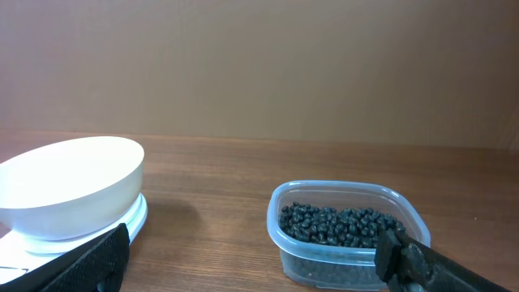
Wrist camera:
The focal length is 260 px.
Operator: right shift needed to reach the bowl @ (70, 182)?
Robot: no
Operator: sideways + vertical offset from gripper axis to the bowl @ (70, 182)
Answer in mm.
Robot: In the gripper's frame, pointing the fingers straight at the bowl @ (70, 182) calls for a shift of 269 mm to the left and 134 mm down.
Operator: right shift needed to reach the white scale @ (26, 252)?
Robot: no
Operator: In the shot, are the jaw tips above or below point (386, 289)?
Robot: The jaw tips appear above point (386, 289) in the shot.
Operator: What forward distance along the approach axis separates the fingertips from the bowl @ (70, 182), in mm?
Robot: The bowl @ (70, 182) is 245 mm ahead.
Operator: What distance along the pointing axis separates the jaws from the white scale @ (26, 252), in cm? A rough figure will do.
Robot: Something like 15 cm.
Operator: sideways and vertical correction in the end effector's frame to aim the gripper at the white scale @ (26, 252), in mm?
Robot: Shift 263 mm to the left and 163 mm down.
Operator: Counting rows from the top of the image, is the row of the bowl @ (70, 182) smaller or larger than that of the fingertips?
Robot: The row number is smaller for the bowl @ (70, 182).
